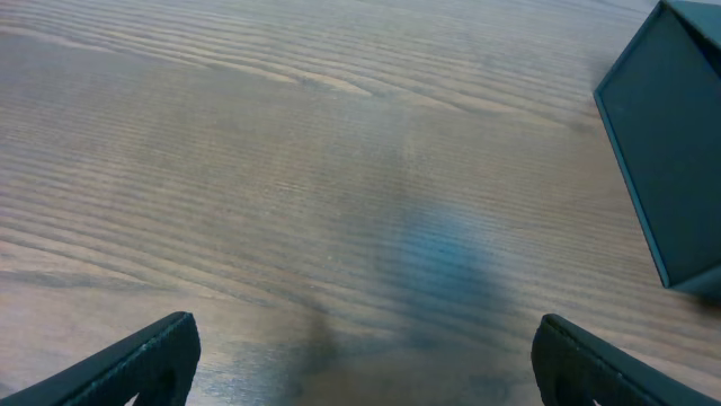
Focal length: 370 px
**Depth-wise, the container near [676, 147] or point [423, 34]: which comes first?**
The container near [676, 147]

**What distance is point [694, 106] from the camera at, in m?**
Around 0.215 meters

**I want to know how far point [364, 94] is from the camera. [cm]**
Around 29.6 centimeters

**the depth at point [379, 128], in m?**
Around 0.276 meters

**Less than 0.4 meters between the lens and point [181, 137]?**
Yes

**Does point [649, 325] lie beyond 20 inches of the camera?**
No

